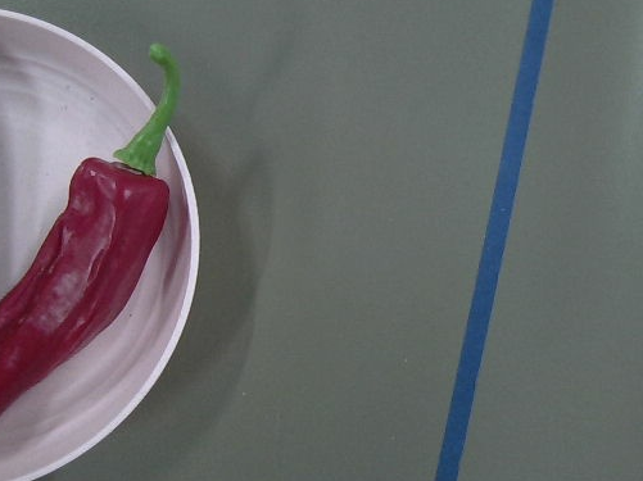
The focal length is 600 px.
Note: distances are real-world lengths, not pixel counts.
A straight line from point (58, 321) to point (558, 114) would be 24 centimeters long.
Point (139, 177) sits 24 centimeters from the camera.
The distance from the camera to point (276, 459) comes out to 27 centimeters.
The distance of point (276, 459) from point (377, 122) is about 16 centimeters.
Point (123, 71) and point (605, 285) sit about 24 centimeters from each other.
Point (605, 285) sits 27 centimeters from the camera.
